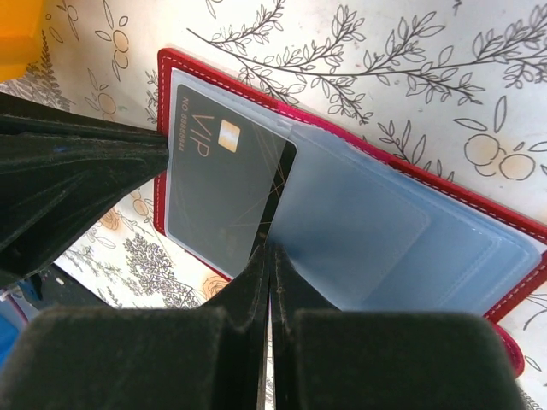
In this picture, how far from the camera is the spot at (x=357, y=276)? The spot at (x=357, y=276) sits 5 in from the camera.
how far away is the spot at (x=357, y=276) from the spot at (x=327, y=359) The Euclidean distance from the spot at (x=327, y=359) to the spot at (x=357, y=276) measures 4 in.
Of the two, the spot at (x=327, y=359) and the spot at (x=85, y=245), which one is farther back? In this photo, of the spot at (x=327, y=359) and the spot at (x=85, y=245), the more distant one is the spot at (x=85, y=245).
